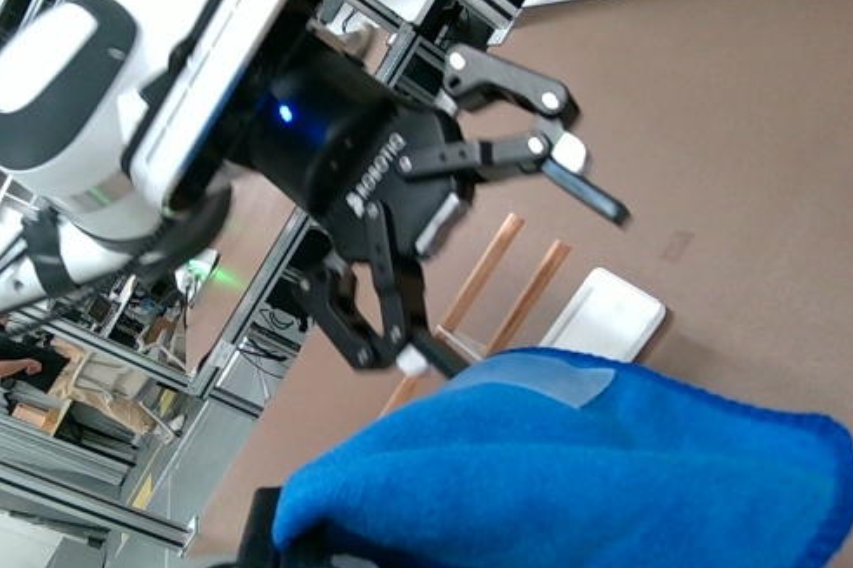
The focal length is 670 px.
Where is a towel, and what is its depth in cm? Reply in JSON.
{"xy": [652, 516], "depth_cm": 12.7}
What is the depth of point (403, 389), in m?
0.646
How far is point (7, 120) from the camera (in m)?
0.294
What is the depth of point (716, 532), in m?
0.127
